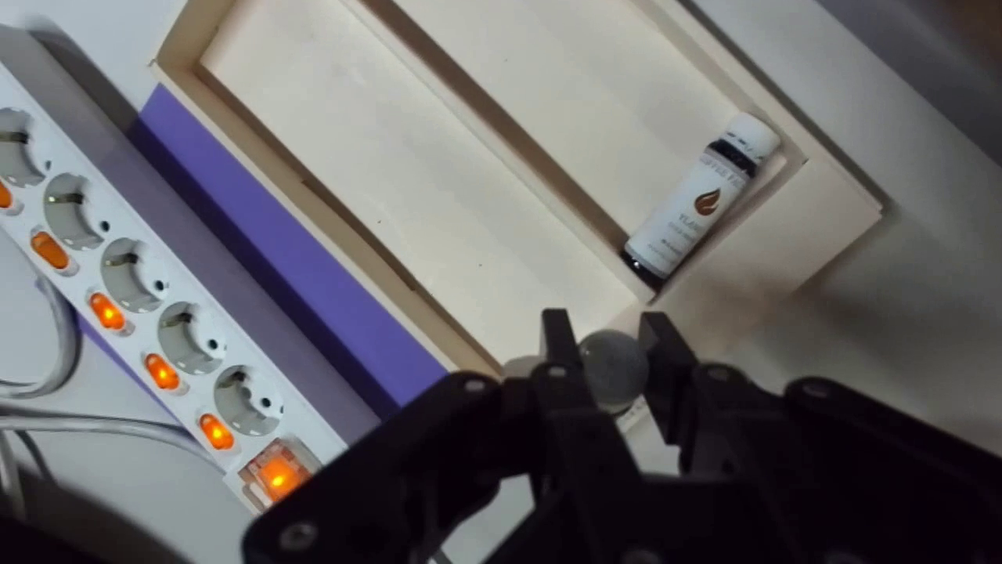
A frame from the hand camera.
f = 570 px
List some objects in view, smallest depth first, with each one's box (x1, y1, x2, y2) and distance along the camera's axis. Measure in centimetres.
small white labeled bottle: [621, 114, 780, 290]; 23.8 cm
wooden box: [154, 0, 881, 371]; 27.8 cm
white power strip: [0, 27, 378, 510]; 30.8 cm
purple box: [128, 86, 445, 418]; 31.6 cm
white cable: [0, 273, 78, 399]; 34.7 cm
white cable: [0, 414, 222, 472]; 35.2 cm

